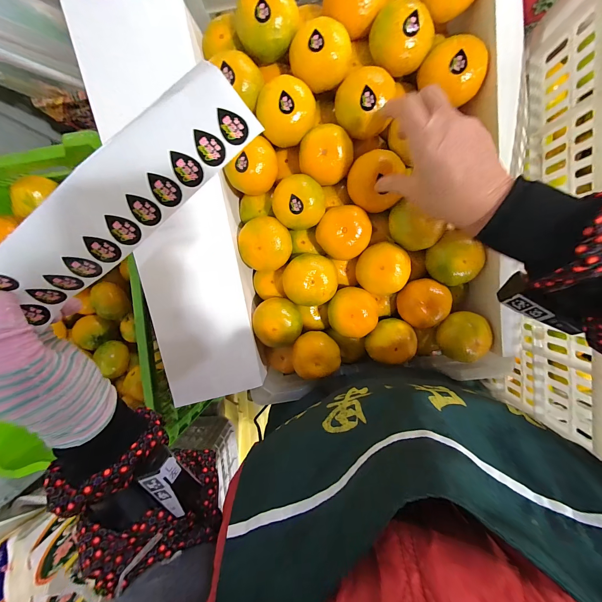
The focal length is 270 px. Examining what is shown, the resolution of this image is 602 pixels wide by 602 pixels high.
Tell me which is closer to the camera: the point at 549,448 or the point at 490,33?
the point at 549,448

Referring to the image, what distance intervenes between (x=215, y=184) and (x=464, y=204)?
0.26 metres

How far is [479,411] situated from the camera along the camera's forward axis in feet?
0.68

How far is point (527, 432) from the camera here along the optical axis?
19.6 centimetres

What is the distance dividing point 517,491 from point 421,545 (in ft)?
0.23

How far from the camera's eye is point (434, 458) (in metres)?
0.14

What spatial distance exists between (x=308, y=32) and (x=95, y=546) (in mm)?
531

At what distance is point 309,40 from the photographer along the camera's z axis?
11.41 inches

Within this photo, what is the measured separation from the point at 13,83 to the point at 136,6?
0.33m

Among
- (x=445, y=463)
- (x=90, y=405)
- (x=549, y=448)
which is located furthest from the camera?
(x=90, y=405)

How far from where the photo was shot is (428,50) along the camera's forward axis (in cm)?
29.9

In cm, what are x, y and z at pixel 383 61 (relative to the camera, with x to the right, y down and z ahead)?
(9.1, -26.5, 30.3)

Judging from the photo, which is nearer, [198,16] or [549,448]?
[549,448]

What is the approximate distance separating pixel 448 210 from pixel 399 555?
0.25 meters

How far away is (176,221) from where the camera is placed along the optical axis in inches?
12.68

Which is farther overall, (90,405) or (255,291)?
(255,291)

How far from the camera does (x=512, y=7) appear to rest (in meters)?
0.29

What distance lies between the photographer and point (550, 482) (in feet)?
0.53

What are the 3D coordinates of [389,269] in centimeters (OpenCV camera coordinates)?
(11.0, -3.9, 34.1)

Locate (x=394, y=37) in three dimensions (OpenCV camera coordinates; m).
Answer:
(0.099, -0.278, 0.288)

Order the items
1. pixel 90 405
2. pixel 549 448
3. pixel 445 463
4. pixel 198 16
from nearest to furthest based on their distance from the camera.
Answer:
pixel 445 463 < pixel 549 448 < pixel 90 405 < pixel 198 16

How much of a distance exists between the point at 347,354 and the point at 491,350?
0.19 meters

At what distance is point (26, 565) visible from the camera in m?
0.41
